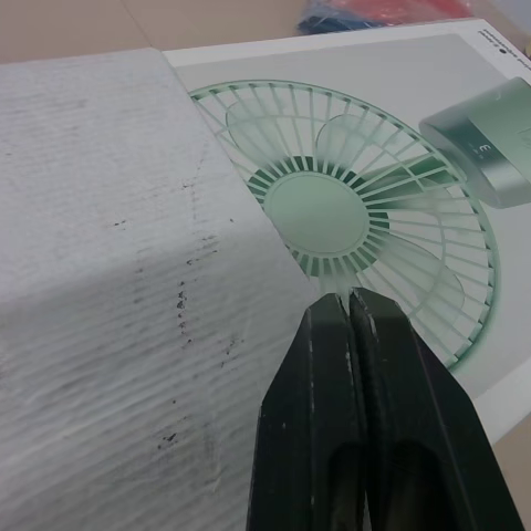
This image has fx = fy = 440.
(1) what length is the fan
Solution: I'd guess 0.107 metres.
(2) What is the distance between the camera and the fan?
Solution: Close to 0.125 metres.
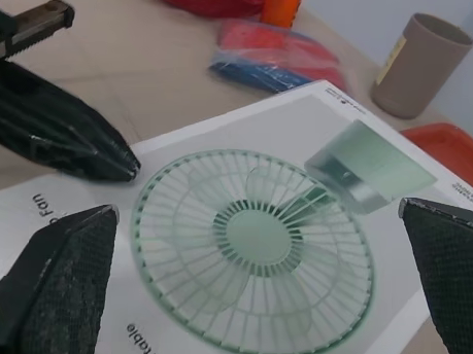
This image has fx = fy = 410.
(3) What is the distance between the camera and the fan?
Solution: Close to 0.173 metres.
